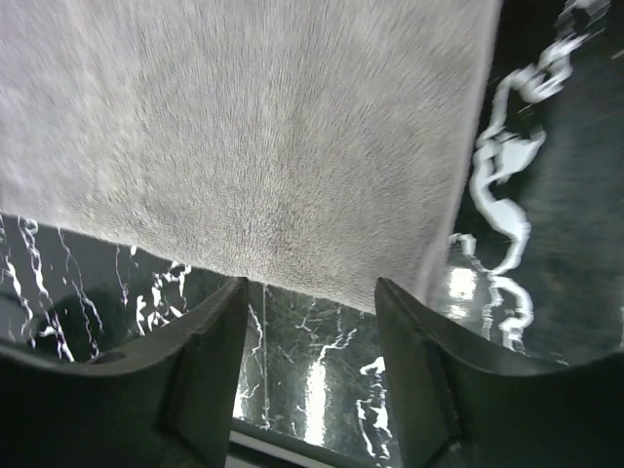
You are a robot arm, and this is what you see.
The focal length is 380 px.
Operator: After a 3 cm push forward along its pointing axis, is the end effector still shy of the grey towel at (278, 141)? Reply YES or NO.
Robot: YES
Operator: how much do we shift the wrist sideways to center the fingers on the grey towel at (278, 141)
Robot: left by 1.5 cm
